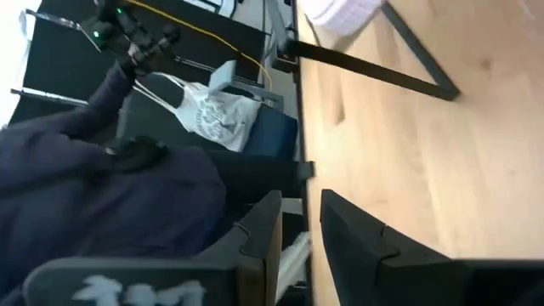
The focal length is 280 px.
Is point (272, 281) in excess of 5 centimetres from the lens? Answer in JSON.
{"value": true}
Which is farther out, point (389, 49) or point (418, 81)? Answer in JSON.
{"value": "point (389, 49)"}
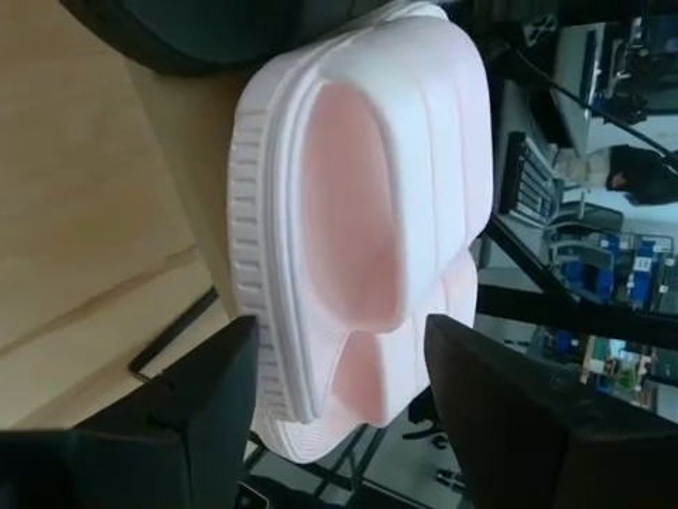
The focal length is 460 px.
Is point (105, 249) in excess of 10 centimetres from the lens? Answer in JSON.
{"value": true}
Which is farther out, point (471, 354) or point (616, 316)? Answer in JSON.
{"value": "point (616, 316)"}
